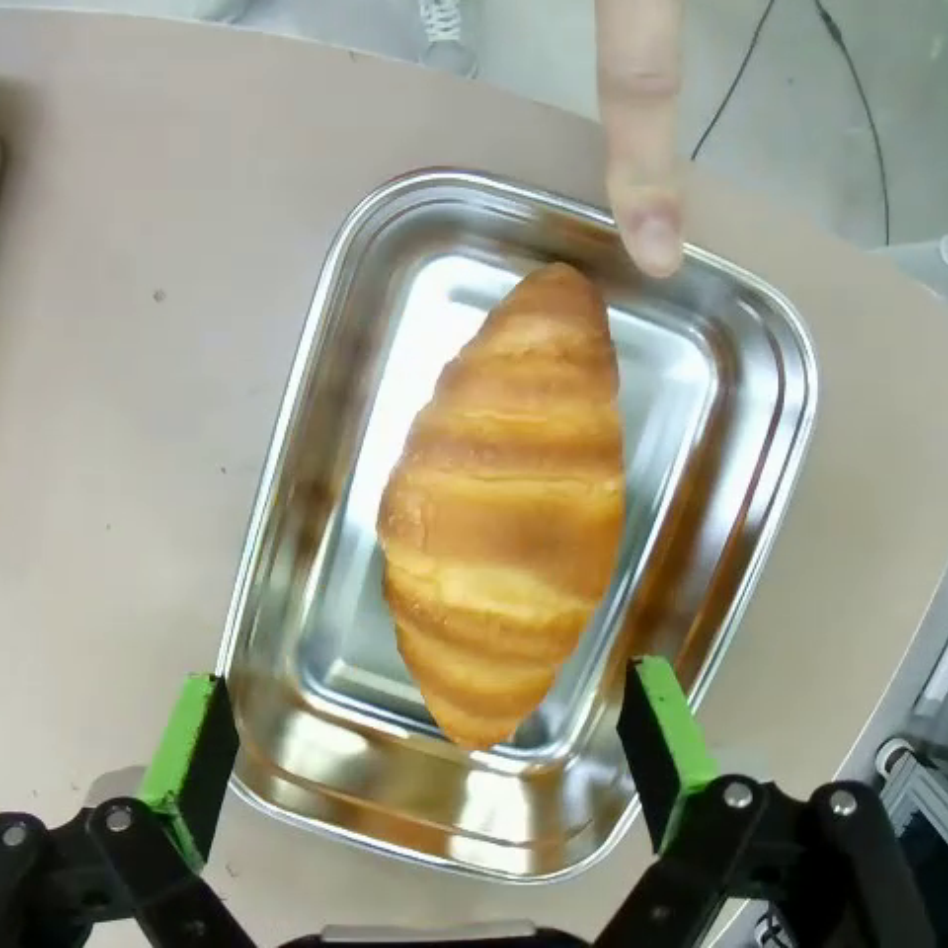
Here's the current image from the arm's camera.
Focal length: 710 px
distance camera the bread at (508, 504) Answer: 17.8 cm
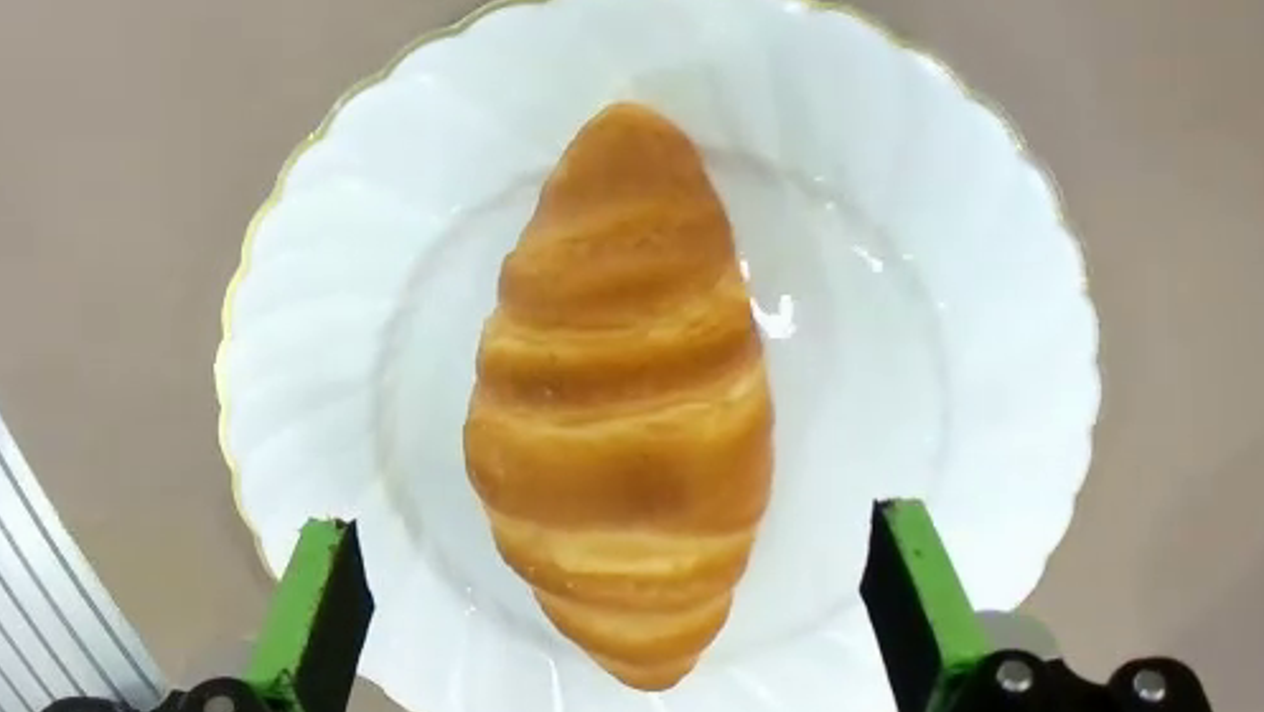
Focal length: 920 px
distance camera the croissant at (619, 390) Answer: 18.1 cm
